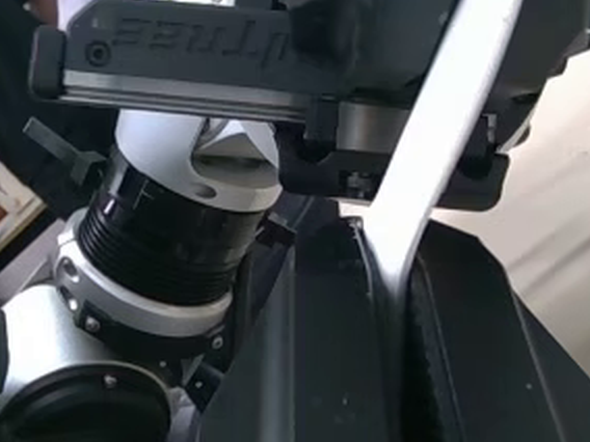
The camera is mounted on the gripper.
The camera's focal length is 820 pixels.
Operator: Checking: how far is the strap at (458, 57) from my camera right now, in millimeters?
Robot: roughly 77 mm
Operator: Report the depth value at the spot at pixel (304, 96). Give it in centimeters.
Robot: roughly 12.7 cm
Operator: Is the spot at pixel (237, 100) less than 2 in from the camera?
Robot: no
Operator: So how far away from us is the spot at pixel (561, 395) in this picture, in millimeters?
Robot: roughly 67 mm
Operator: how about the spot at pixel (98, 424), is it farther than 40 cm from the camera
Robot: no
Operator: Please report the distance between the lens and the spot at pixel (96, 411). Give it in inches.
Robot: roughly 11.5 in
